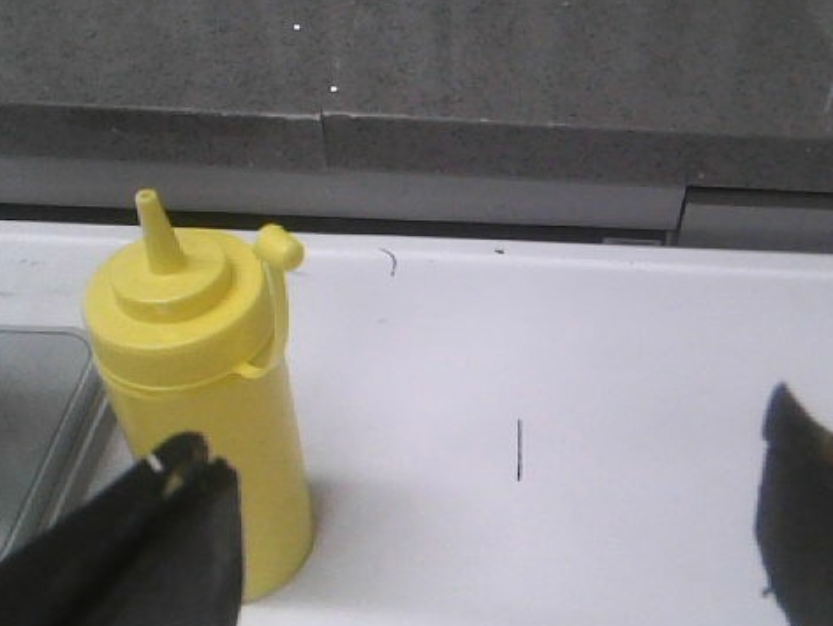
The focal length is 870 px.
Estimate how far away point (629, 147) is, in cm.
50.6
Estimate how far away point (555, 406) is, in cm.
46.2
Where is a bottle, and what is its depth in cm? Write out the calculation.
Pixel: (189, 305)
Edge pixels: (109, 398), (289, 391)
Apparent span = sqrt((289 - 109)^2 + (398 - 391)^2) = 180 px
Real span: about 6.1 cm
Distance = focal length * real span / apparent span = 870 * 6.1 / 180 = 29.5 cm
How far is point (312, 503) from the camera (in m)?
0.415
